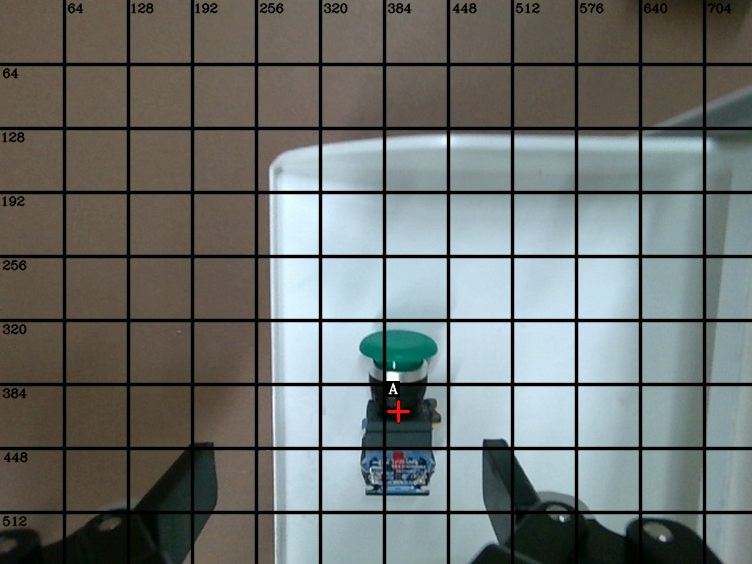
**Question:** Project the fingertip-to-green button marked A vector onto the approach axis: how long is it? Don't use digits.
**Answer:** five centimetres

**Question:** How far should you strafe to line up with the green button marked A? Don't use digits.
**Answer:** two centimetres to the right

